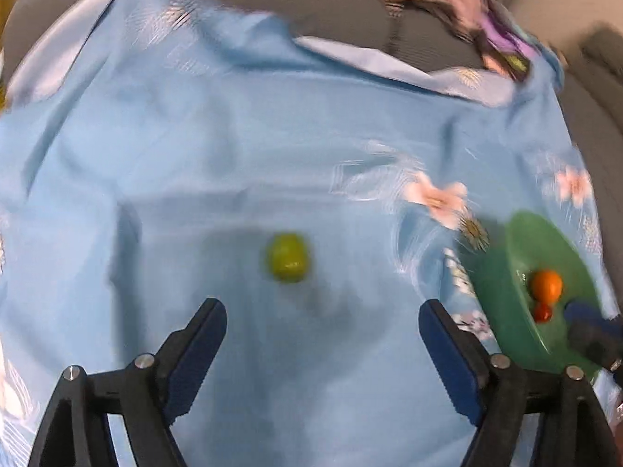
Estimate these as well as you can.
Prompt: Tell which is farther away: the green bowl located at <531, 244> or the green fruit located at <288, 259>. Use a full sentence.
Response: Between the green bowl located at <531, 244> and the green fruit located at <288, 259>, the object deeper in the scene is the green bowl.

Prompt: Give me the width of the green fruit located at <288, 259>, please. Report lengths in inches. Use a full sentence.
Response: Measured across, the green fruit located at <288, 259> comes to 1.3 inches.

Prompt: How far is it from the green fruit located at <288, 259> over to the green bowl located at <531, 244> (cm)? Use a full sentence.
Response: The distance of the green fruit located at <288, 259> from the green bowl located at <531, 244> is about 30.8 centimeters.

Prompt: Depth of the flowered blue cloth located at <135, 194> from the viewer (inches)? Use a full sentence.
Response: The distance between the lens and the flowered blue cloth located at <135, 194> is 7.6 inches.

